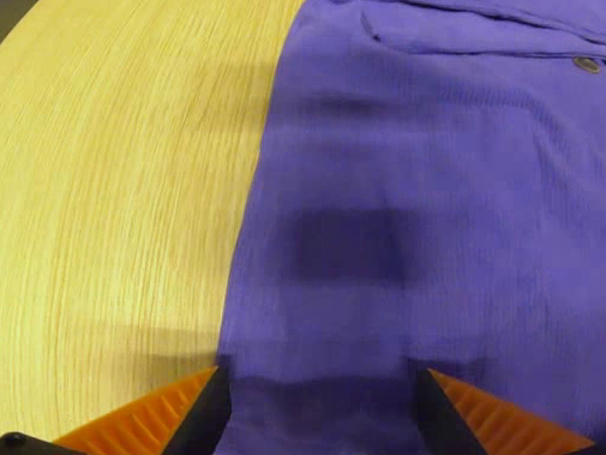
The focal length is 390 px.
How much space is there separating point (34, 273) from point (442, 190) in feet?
0.798

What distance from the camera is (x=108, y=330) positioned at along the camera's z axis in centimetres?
18.1

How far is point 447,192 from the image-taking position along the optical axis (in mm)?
187

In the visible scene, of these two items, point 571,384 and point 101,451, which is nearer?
point 101,451

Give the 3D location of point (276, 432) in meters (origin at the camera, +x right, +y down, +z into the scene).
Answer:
(-0.013, 0.108, 0.154)

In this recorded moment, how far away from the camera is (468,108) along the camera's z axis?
8.15 inches

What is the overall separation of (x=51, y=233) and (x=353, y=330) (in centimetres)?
18.9

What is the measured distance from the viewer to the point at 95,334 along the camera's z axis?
18.0cm

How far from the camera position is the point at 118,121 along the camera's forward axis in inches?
9.03

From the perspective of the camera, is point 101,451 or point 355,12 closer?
point 101,451

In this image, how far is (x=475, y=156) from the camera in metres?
0.194

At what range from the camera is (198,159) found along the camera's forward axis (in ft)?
0.706

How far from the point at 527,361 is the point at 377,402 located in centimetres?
7.7

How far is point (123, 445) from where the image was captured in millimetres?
85

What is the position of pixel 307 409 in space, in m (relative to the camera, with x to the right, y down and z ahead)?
(0.001, 0.094, 0.156)

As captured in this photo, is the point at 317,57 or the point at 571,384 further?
the point at 317,57

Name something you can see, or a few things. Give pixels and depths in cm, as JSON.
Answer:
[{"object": "wooden table", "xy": [82, 184], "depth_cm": 21.3}]

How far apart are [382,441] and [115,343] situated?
0.144 meters
